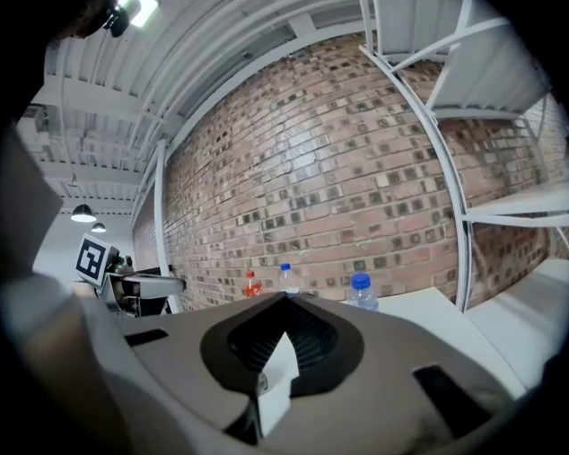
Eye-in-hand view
[INFO] distance from camera to pixel (354, 240): 49.9 cm.
[INFO] farther item, pixel (308, 146) vs pixel (227, 109): Pixel (227, 109).
[INFO] pixel (308, 146)–pixel (179, 136) distance: 181.5 cm.
[INFO] pixel (354, 240) to pixel (212, 135) dist: 127.0 cm.
[INFO] 3D dist pixel (158, 221) to pixel (227, 109): 134.3 cm.
